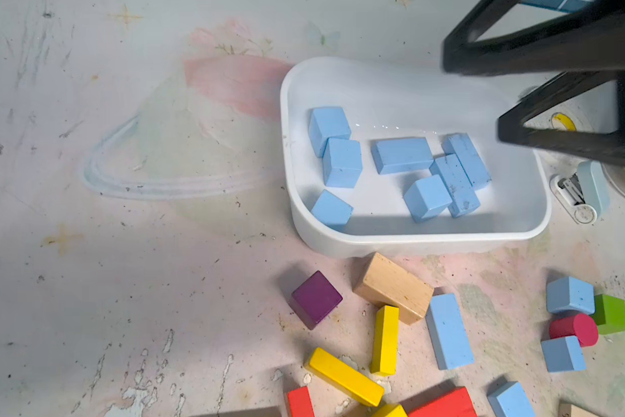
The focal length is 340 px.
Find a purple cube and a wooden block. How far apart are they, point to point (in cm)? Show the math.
Purple cube: at (313, 301), depth ~ 26.0 cm
Wooden block: at (387, 284), depth ~ 28.1 cm
Gap across the image ~ 5.9 cm
Depth gap = 28.1 - 26.0 = 2.1 cm
Straight-line distance = sqrt(gap across the image**2 + depth gap**2) = sqrt(5.9**2 + 2.1**2) = 6.3 cm
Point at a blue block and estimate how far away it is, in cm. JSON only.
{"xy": [444, 320], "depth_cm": 30.2}
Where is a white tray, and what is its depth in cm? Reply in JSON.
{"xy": [397, 101], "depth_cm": 35.2}
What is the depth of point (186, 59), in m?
0.33
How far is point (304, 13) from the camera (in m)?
0.40
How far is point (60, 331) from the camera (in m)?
0.23
